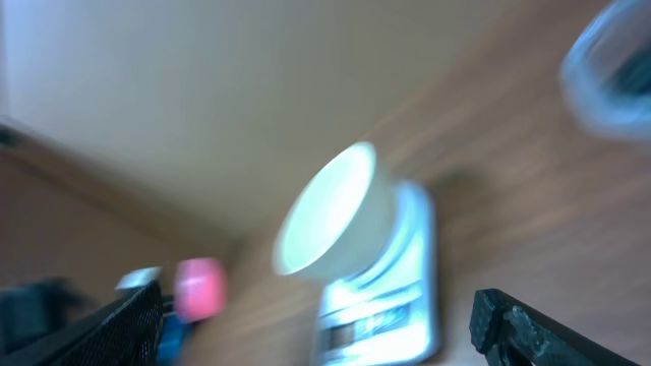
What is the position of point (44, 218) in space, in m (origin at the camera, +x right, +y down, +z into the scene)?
(-0.737, 0.095, 0.865)

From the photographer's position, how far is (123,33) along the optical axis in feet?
2.142

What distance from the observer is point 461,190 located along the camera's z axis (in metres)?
0.354

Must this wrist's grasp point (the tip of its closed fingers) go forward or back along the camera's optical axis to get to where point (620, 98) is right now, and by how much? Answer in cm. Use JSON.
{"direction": "forward", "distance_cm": 9.8}

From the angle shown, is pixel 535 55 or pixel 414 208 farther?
pixel 535 55

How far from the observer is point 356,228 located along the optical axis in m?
0.305

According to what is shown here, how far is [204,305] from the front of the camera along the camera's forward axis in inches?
14.95

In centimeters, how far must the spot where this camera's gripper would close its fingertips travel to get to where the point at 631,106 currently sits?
20.1

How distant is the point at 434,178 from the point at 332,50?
12.19 inches

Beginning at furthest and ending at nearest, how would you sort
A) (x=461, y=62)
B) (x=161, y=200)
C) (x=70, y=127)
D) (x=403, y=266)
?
(x=161, y=200) > (x=70, y=127) > (x=461, y=62) > (x=403, y=266)

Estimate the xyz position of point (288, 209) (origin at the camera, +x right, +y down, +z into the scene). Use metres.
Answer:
(-0.086, 0.071, 0.848)

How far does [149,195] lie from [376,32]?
86.2 centimetres

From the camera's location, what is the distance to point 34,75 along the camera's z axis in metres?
0.796

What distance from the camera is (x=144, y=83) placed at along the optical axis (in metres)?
0.735

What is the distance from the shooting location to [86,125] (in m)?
0.889

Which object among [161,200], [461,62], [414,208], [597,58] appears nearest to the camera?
[597,58]

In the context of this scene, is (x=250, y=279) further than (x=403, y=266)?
Yes

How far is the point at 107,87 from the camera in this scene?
0.771 meters

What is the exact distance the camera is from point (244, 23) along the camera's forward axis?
0.582 meters

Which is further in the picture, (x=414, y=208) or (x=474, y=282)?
(x=414, y=208)

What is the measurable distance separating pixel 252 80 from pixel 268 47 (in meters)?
0.084

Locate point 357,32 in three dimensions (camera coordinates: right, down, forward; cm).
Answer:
(5.9, -25.0, 54.6)

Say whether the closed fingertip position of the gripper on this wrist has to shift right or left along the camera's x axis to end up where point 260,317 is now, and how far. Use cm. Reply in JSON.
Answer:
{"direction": "left", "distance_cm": 11.3}

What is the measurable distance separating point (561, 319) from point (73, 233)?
1065mm

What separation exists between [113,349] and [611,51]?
318 millimetres

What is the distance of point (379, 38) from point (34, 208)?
0.967 meters

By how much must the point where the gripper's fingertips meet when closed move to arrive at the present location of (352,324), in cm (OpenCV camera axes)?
(3.2, 11.6, 25.2)
